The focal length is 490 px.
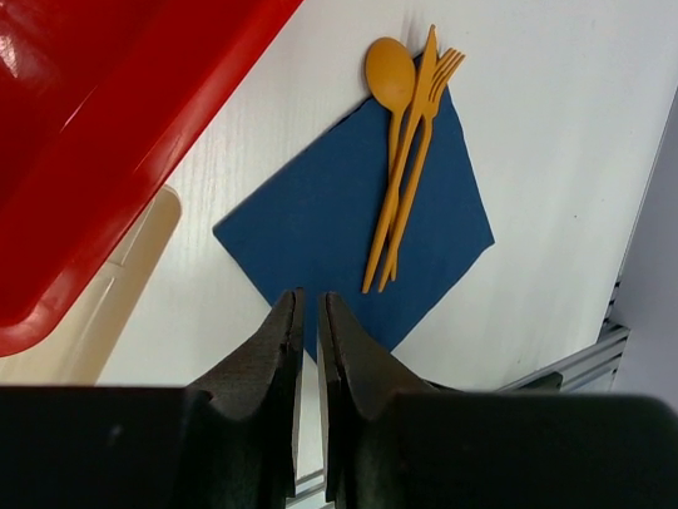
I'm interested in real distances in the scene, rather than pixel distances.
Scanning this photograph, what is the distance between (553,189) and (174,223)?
0.393m

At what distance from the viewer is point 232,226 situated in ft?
0.939

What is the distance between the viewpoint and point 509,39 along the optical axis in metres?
0.384

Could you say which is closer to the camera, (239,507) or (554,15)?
(239,507)

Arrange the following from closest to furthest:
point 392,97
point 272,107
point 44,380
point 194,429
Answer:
1. point 194,429
2. point 44,380
3. point 272,107
4. point 392,97

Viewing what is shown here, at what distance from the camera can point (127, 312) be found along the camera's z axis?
261mm

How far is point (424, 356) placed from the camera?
0.460 m

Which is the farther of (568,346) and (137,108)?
(568,346)

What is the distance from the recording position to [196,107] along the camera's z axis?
0.180 m

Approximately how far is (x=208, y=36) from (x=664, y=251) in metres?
0.762

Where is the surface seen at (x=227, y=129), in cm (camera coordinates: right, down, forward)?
(-6.1, -6.8, 26.4)

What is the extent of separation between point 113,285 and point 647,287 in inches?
30.57

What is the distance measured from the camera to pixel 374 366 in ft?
0.285

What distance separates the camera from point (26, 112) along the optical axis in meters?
0.203

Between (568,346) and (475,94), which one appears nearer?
(475,94)

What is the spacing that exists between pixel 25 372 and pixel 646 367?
846 mm

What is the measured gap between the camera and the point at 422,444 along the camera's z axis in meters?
0.032

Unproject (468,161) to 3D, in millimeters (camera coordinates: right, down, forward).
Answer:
(105, -76, 401)

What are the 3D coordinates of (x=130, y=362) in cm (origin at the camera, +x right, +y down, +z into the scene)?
(-11.8, 6.1, 27.5)

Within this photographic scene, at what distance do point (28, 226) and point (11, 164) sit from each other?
0.035 metres

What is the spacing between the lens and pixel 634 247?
0.761 meters

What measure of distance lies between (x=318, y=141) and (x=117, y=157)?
14.5 cm

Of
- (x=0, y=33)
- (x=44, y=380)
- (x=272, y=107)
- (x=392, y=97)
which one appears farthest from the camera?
(x=392, y=97)
